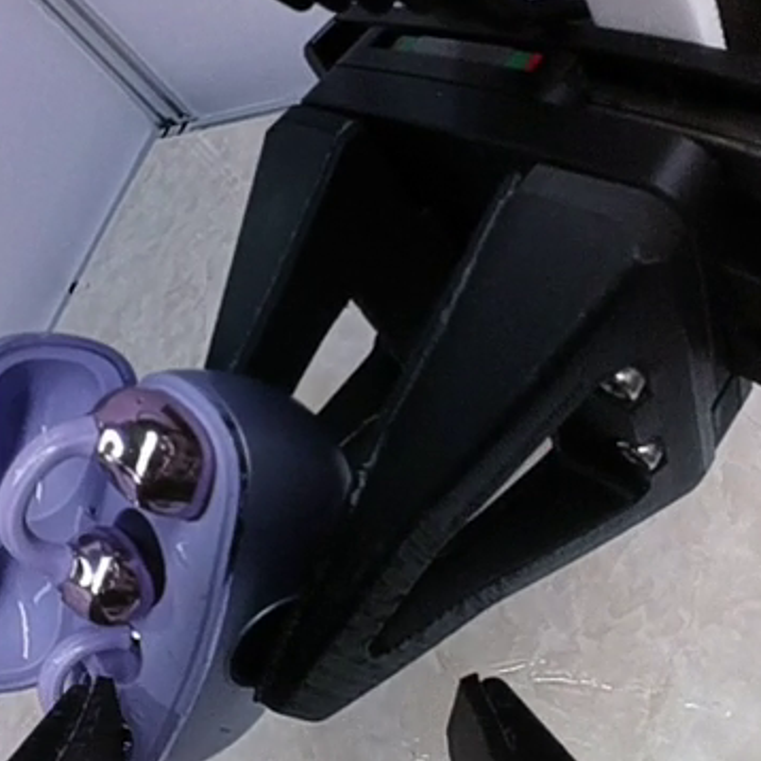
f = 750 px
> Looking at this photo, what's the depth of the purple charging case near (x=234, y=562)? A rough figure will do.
8 centimetres
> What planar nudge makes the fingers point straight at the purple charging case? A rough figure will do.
left: 1 centimetre, then up: 3 centimetres
